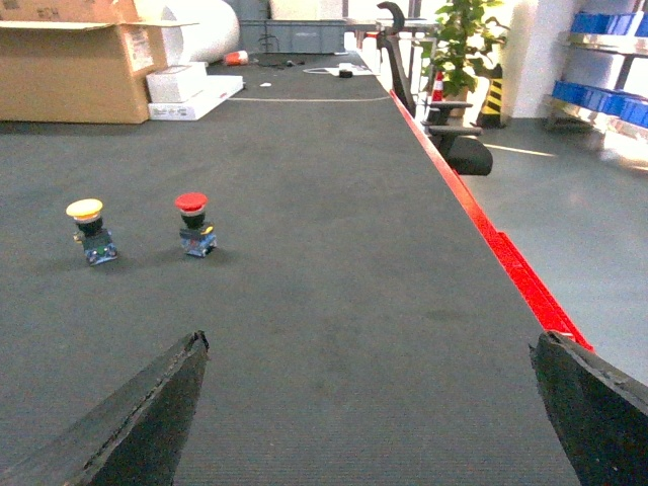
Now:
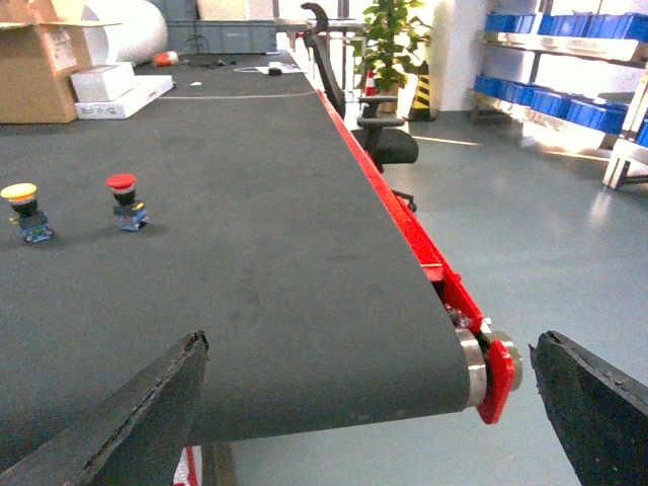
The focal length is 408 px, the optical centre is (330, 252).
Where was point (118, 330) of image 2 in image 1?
hidden
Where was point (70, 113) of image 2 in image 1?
[143, 114]
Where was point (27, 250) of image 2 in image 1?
[89, 273]
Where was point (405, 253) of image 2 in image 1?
[522, 314]
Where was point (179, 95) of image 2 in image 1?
[249, 97]
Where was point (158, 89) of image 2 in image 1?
[228, 90]
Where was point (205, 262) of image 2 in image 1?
[279, 306]
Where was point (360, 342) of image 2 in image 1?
[482, 449]
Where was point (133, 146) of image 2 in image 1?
[202, 152]
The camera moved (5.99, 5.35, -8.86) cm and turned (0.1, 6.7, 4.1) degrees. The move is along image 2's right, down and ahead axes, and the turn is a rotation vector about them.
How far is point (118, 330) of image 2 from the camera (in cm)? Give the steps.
Same point in image 1: hidden, so can't triangulate
Estimated depth: about 42.4 cm
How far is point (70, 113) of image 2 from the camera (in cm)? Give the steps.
Same point in image 1: (143, 114)
Lens distortion: small
Without the rotation = (143, 114) rotated by (-0.1, -6.7, -4.1) degrees = (72, 122)
Shift in y = 122 - 113 = 9 px, too small to triangulate
Estimated depth: about 115.0 cm
